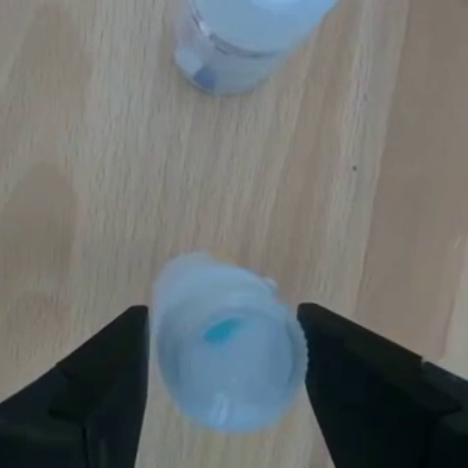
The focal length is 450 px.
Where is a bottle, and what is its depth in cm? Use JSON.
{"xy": [226, 332], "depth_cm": 8.9}
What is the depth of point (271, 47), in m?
0.100
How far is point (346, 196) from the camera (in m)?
0.154
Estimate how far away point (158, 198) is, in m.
0.149
